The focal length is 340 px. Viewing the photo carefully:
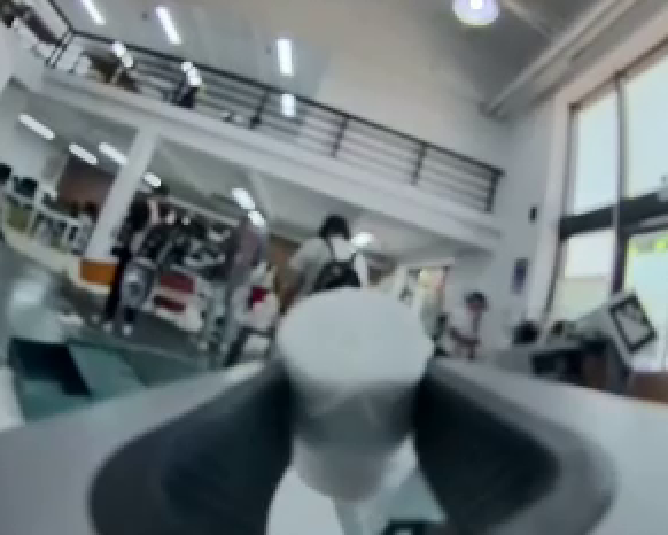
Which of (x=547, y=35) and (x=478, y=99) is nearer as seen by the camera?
(x=547, y=35)

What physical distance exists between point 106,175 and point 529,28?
9.854 meters

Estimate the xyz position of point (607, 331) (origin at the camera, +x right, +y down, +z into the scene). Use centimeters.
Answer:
(26.0, 7.3, 28.6)

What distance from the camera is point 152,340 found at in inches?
137.42

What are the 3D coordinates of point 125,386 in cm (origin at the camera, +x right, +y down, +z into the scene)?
(-41.5, 25.3, 64.6)

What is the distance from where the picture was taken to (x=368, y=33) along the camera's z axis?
4.774 m

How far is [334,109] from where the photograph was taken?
15.132ft

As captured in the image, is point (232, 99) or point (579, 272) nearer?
point (579, 272)

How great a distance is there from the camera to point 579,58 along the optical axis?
3226 millimetres

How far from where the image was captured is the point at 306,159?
434.2 centimetres

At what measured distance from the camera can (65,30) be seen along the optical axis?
4226mm

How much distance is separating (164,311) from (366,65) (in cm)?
500.9

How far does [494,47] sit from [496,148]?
1792 mm

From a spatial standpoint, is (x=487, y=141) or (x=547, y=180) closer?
(x=547, y=180)

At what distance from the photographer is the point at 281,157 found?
14.300 feet

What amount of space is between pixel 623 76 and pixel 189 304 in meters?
6.614

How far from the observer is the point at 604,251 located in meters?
3.075
